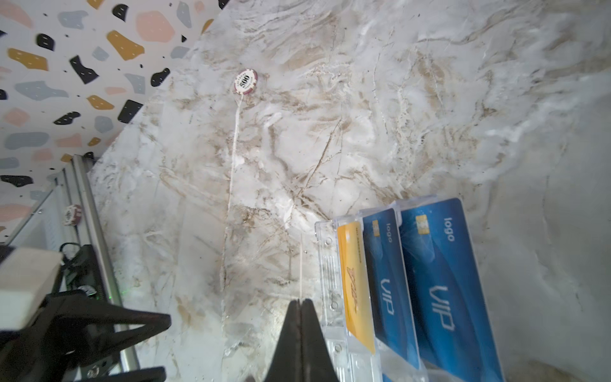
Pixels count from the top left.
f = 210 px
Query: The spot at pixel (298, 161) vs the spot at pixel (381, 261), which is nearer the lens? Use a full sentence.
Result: Of the spot at pixel (298, 161) and the spot at pixel (381, 261), the shallower in depth is the spot at pixel (381, 261).
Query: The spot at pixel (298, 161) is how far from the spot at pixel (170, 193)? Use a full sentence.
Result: The spot at pixel (170, 193) and the spot at pixel (298, 161) are 221mm apart.
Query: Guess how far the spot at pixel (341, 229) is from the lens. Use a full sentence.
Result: The spot at pixel (341, 229) is at a depth of 202mm.
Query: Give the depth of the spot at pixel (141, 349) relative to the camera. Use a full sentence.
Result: Looking through the camera, the spot at pixel (141, 349) is about 302mm away.
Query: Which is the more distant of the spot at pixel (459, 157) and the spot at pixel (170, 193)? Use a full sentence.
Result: From the camera's viewpoint, the farther of the spot at pixel (459, 157) and the spot at pixel (170, 193) is the spot at pixel (170, 193).
